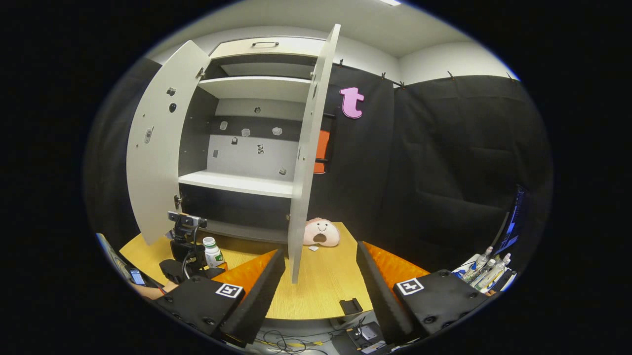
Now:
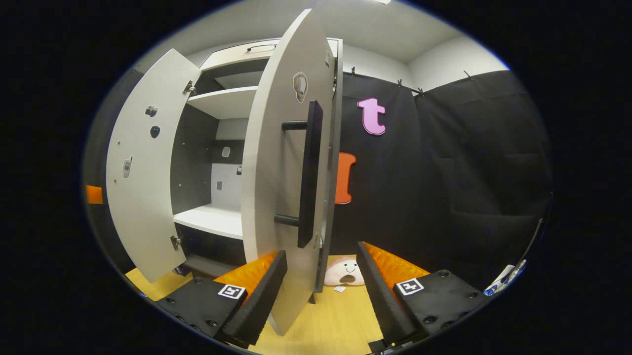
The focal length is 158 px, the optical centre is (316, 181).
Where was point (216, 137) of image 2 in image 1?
[215, 113]
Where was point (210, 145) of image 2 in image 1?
[210, 120]
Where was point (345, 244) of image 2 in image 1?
[319, 208]
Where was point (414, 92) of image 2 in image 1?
[395, 85]
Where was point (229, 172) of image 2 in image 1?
[225, 142]
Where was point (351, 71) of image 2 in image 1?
[339, 62]
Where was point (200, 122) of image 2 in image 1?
[204, 100]
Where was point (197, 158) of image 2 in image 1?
[199, 129]
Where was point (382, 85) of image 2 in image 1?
[366, 76]
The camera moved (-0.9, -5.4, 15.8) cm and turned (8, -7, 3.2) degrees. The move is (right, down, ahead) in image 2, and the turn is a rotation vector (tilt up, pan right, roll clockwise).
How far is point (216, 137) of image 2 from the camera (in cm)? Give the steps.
Match in image 1: (215, 113)
Lens distortion: too large to triangulate
Depth by eye ≈ 61.1 cm
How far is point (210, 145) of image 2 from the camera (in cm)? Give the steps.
Match in image 1: (210, 120)
Lens distortion: too large to triangulate
Depth by eye ≈ 58.5 cm
